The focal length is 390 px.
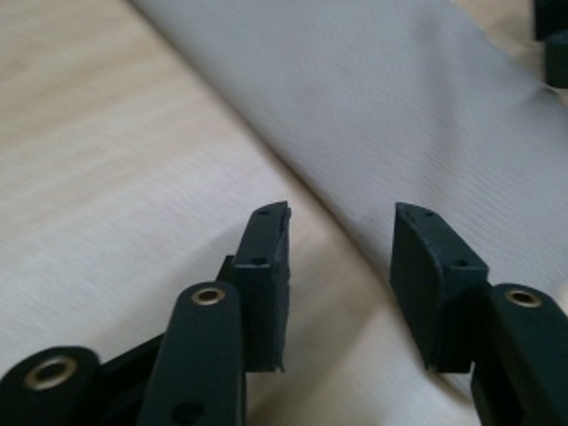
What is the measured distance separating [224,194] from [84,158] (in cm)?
4.4

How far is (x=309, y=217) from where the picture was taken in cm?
12.0

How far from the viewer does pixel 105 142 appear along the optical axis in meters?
0.123

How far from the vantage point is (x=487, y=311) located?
2.62 inches

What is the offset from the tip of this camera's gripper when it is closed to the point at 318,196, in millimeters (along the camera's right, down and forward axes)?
(-5, -12, 12)

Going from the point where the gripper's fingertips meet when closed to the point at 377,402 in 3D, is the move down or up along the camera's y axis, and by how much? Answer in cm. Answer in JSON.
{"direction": "down", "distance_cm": 4.3}

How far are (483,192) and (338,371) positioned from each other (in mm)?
82

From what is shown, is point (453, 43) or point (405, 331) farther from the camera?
point (453, 43)

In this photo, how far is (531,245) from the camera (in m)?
0.127

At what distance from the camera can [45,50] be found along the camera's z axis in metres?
0.134

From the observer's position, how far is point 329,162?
0.129 metres

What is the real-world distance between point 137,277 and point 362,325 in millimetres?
64

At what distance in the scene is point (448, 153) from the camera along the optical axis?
13.9 cm

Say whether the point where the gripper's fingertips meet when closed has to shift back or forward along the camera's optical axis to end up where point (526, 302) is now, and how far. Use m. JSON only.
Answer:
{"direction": "back", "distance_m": 0.046}

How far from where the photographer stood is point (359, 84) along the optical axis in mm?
146

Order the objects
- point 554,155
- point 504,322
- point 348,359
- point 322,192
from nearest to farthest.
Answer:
point 504,322, point 348,359, point 322,192, point 554,155

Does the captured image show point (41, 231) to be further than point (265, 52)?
No

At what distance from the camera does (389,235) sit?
0.396ft

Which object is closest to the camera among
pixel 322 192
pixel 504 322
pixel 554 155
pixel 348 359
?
pixel 504 322

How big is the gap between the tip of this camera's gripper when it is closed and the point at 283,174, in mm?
28

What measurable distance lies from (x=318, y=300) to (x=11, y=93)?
0.116 metres

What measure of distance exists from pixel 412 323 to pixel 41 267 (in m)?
0.095

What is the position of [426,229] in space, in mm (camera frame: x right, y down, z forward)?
(32, 4, 83)

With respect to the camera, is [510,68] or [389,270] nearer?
[389,270]

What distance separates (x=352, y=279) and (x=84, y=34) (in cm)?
12.7

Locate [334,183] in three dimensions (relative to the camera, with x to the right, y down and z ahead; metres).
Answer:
(0.017, -0.010, 0.126)

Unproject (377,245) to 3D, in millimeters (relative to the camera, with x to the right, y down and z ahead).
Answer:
(29, 10, 118)
